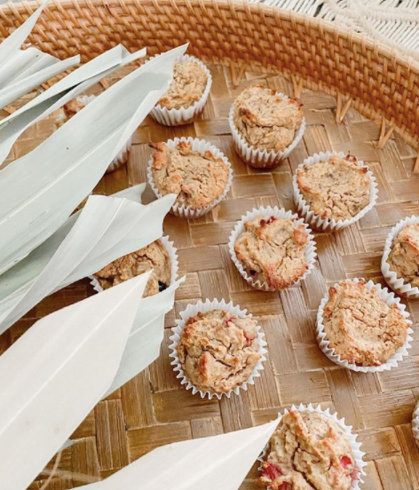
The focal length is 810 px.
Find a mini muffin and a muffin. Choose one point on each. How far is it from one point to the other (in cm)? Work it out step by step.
Mini muffin: at (309, 454), depth ~ 48.5 cm
Muffin: at (362, 325), depth ~ 53.1 cm
Gap in the image plane ~ 8.4 cm
Depth gap = 53.1 - 48.5 = 4.6 cm
Straight-line distance = sqrt(gap in the image plane**2 + depth gap**2) = sqrt(8.4**2 + 4.6**2) = 9.6 cm
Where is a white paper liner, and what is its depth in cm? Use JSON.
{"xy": [203, 310], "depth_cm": 54.6}
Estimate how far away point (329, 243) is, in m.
0.585
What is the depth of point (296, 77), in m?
0.636
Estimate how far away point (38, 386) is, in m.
0.370
